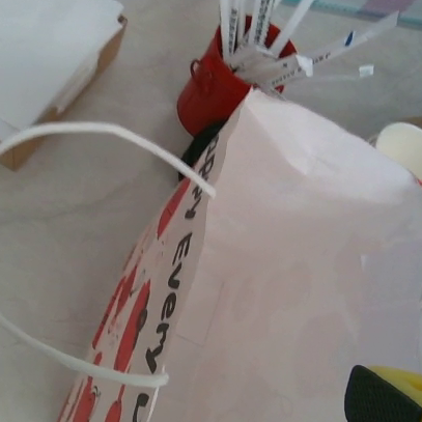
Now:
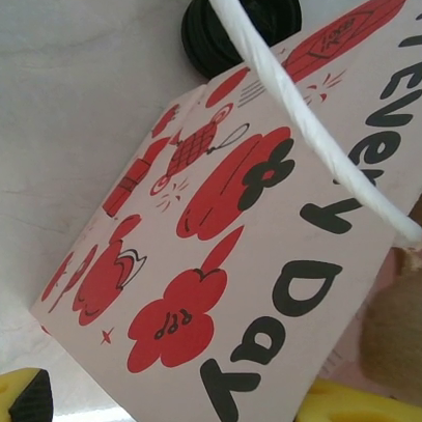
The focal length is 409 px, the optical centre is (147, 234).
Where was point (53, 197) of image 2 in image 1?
[91, 321]
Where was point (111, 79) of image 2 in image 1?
[128, 222]
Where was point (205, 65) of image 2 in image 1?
hidden
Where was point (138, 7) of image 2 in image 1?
[143, 164]
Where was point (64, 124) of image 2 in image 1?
[95, 263]
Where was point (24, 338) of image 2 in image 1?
out of view
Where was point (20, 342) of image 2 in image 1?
out of view
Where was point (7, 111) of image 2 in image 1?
[52, 260]
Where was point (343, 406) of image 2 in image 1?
on the gripper
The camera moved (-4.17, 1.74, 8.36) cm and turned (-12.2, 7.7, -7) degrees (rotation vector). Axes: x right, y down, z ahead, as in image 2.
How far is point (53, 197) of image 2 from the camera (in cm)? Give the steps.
Same point in image 1: (91, 321)
Lens distortion: small
With the camera's turn undone = (91, 321) rotated by (12.2, -7.7, 7) degrees = (30, 223)
Parallax in y = 223 - 197 = 26 px
Pixels from centre = 223 - 234 = -11 px
Depth = (focal length * move down - pixels from centre * move ahead) / parallax = (409 * 1.74 - (-11) * 8.36) / 26 = (711.66 - (-91.96)) / 26 = 803.62 / 26 = 30.9 cm
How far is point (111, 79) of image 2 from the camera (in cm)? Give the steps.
Same point in image 1: (128, 222)
Lens distortion: small
With the camera's turn undone = (128, 222) rotated by (12.2, -7.7, 7) degrees = (78, 126)
Parallax in y = 126 - 79 = 47 px
Pixels from centre = 126 - 234 = -108 px
Depth = (focal length * move down - pixels from centre * move ahead) / parallax = (409 * 1.74 - (-108) * 8.36) / 47 = (711.66 - (-902.88)) / 47 = 1614.54 / 47 = 34.4 cm
